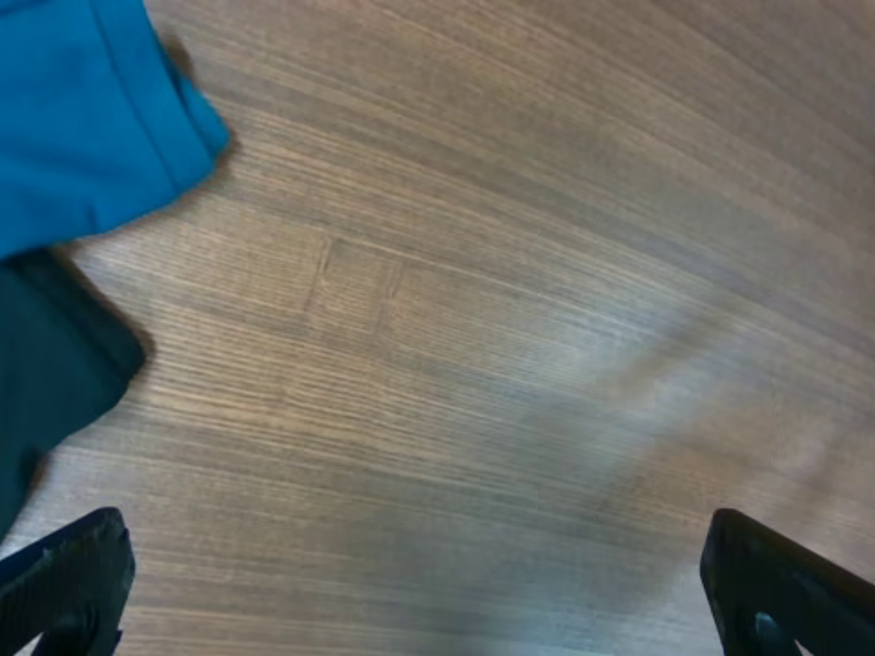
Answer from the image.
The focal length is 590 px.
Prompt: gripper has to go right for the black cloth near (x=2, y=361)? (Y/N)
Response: N.

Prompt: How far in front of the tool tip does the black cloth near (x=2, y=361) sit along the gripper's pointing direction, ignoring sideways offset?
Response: 4.8 in.

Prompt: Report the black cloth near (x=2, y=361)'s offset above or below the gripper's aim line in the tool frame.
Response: Down: 1.4 in.

